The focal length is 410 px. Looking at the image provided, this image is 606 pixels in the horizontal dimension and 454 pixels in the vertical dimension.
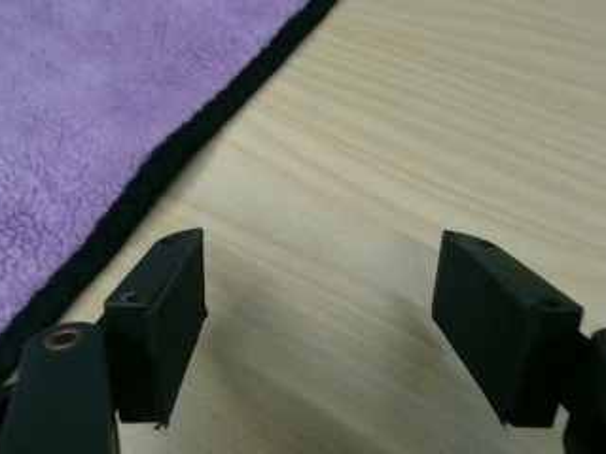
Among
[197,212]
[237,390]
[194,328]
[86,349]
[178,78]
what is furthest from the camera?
[178,78]

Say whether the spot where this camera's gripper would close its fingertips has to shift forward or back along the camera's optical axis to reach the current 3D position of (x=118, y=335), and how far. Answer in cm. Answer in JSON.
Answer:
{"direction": "back", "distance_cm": 5.0}

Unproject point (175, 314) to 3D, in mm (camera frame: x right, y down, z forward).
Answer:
(-23, 16, 72)

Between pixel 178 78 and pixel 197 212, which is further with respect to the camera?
pixel 178 78

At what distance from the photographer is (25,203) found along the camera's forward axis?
0.122 meters

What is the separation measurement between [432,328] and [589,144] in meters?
0.090

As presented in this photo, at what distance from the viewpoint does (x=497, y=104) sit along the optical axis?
154mm

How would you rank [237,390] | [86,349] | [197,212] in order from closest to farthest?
1. [86,349]
2. [237,390]
3. [197,212]

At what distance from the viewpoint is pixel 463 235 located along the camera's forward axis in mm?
89

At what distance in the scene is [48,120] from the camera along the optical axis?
0.449 ft

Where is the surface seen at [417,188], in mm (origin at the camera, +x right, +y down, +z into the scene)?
(37, -13, 135)

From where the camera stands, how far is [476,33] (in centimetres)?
17.2

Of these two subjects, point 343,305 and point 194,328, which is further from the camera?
point 343,305

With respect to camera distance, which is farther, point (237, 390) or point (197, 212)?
point (197, 212)

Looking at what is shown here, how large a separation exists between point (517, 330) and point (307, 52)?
0.132 meters

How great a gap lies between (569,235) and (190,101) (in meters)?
0.131

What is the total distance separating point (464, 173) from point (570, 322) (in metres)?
0.082

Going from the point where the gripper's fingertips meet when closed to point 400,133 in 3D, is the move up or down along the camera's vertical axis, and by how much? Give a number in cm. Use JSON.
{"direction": "up", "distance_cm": 3.9}

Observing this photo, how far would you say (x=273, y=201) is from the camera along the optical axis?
0.131 meters

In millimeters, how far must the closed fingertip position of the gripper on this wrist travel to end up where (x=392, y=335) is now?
32

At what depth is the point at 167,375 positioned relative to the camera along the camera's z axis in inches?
2.70

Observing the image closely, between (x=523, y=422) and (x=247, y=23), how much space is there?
0.163 meters

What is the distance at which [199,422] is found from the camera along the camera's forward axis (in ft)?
0.329

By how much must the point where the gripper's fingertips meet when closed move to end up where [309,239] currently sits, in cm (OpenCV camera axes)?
(0.0, -0.3, 1.2)

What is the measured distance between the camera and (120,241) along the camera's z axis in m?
0.121

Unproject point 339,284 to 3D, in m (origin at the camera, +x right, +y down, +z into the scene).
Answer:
(0.010, 0.017, 0.119)

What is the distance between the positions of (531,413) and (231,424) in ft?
0.215
